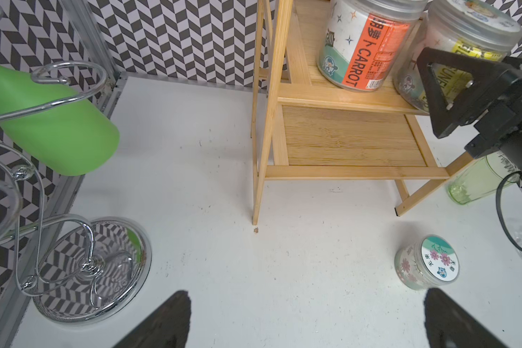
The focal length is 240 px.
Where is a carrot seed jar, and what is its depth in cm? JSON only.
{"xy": [380, 0], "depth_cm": 19.1}
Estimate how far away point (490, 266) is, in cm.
54.2
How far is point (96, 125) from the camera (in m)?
0.28
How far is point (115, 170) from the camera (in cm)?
46.2
